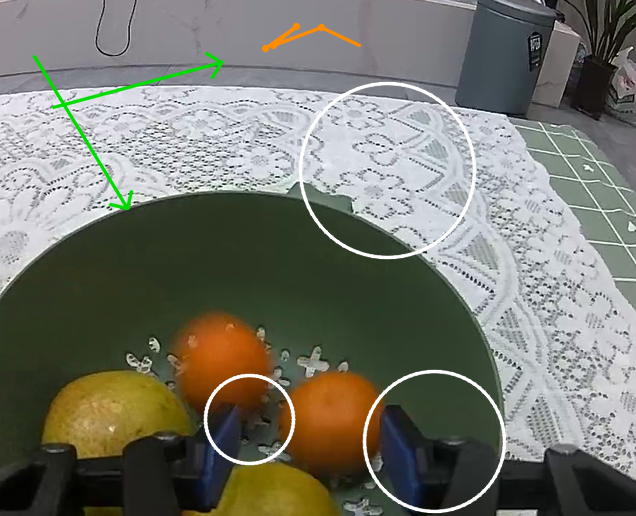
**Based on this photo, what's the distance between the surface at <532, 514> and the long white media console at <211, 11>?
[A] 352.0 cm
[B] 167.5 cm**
B

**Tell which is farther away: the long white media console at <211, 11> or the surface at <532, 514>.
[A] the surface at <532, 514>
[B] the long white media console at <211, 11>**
B

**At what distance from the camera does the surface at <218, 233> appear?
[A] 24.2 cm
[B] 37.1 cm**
A

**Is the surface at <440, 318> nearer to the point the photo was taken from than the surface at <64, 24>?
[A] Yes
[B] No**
A

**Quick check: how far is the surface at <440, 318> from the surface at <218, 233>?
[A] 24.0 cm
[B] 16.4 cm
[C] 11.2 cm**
C

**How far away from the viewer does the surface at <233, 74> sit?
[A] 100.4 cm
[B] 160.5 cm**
B

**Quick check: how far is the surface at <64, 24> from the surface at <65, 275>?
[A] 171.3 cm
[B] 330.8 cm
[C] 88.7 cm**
A

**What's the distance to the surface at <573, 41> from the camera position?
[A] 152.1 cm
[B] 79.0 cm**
A

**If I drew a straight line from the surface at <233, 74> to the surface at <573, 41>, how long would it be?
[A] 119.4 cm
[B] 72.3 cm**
A

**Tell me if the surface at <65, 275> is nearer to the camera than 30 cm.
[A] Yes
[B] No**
A

